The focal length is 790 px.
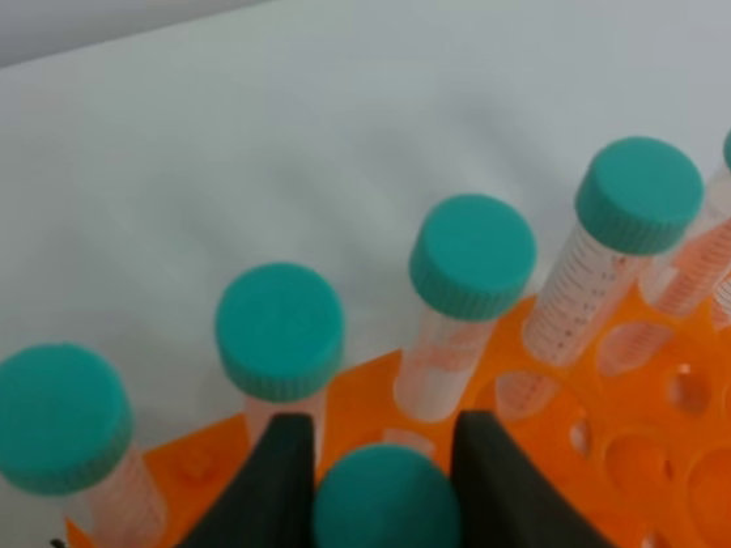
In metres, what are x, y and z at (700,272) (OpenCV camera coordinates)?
(0.069, 0.000, 0.164)

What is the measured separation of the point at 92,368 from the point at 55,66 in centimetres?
18.7

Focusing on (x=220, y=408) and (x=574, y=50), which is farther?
(x=574, y=50)

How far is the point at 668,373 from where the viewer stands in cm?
17.7

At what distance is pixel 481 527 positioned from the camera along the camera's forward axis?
0.090 metres

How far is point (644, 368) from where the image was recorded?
18.2cm

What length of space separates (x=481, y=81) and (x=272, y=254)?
102 millimetres

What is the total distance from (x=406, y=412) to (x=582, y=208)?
0.051 metres

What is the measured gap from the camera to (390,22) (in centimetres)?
28.2

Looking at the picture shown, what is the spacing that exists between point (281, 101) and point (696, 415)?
0.154 m

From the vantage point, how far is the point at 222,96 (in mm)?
251

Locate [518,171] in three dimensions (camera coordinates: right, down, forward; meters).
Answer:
(0.047, -0.031, 0.242)

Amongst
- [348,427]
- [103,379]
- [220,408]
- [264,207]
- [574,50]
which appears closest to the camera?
[103,379]

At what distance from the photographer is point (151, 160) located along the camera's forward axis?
0.762ft

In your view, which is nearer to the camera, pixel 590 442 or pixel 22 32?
pixel 590 442

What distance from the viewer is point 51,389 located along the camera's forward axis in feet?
0.306

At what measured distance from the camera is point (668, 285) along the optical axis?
16.9 cm

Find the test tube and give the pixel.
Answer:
(386, 514)
